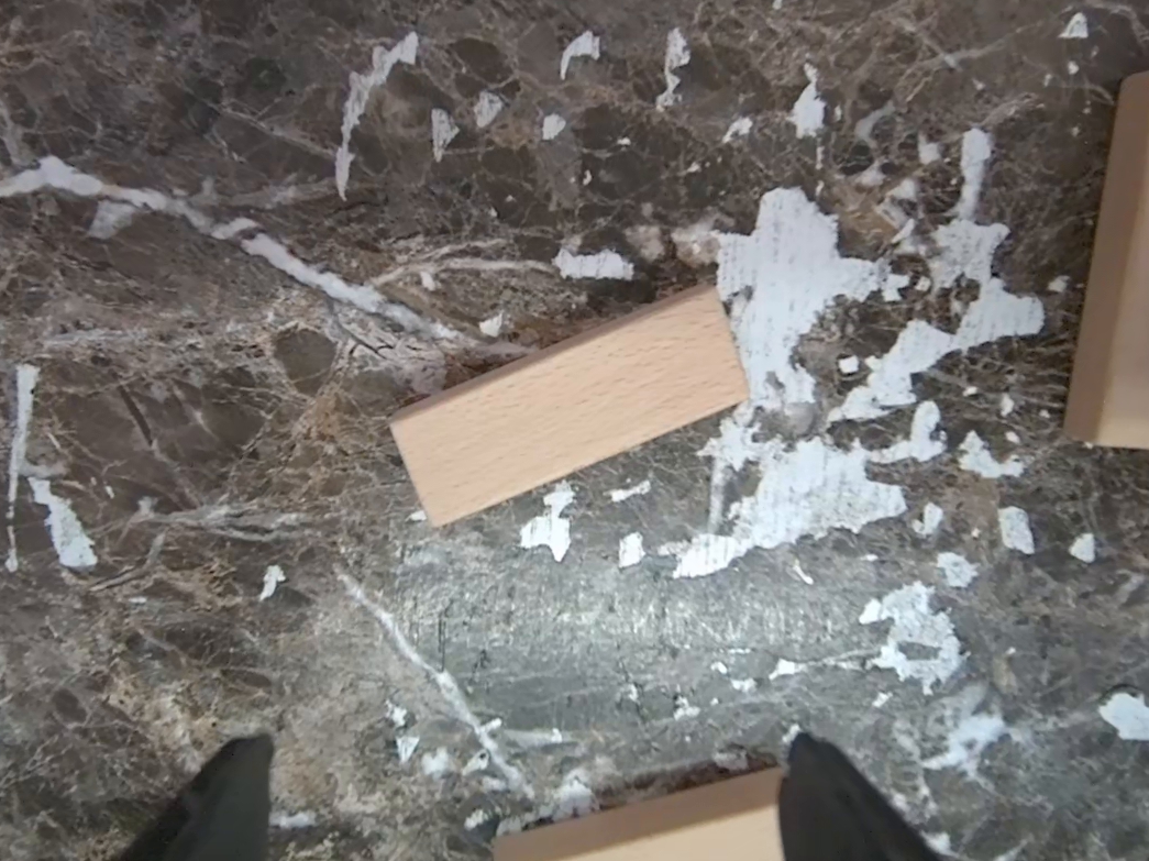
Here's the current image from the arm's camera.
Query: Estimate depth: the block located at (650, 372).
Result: Approximately 0.188 metres.
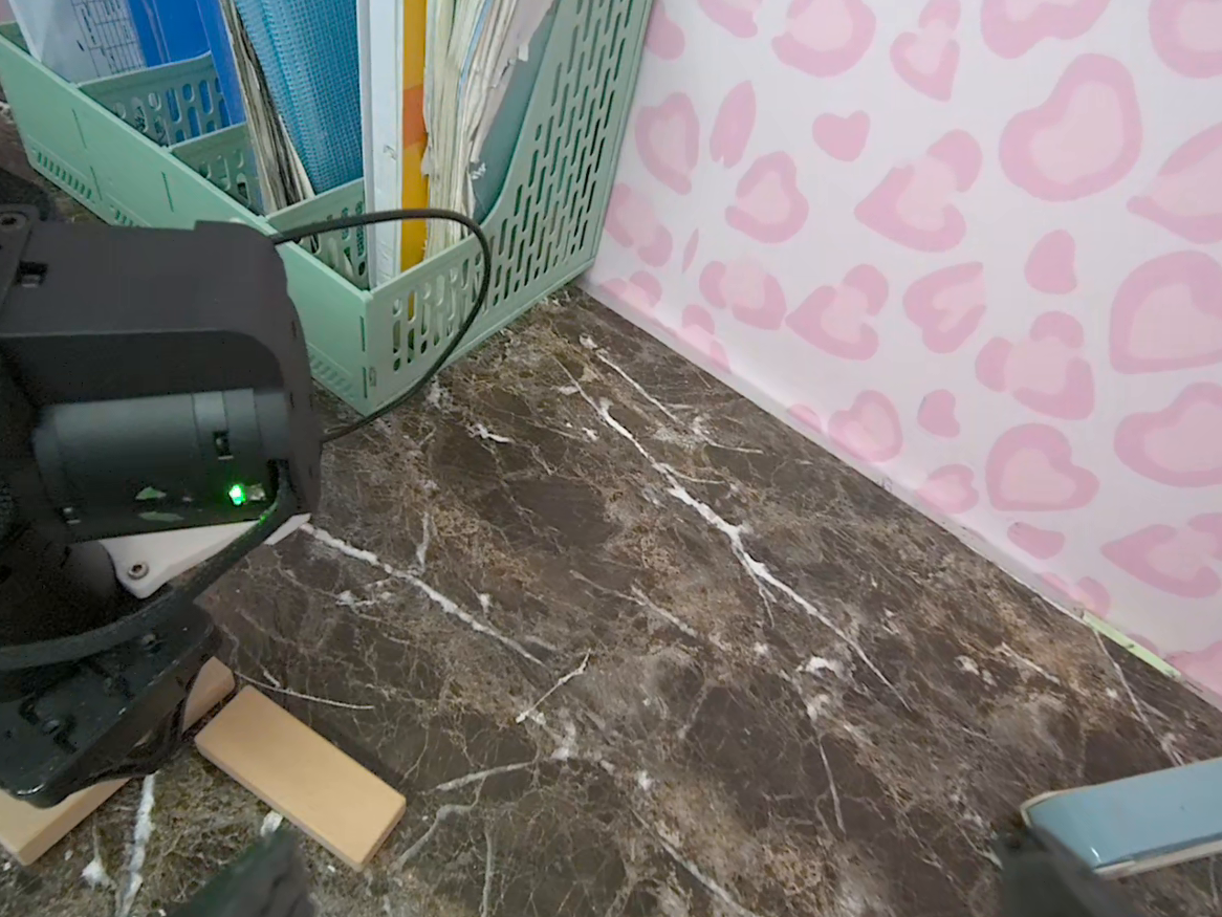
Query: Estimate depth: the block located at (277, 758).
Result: Approximately 0.306 metres.
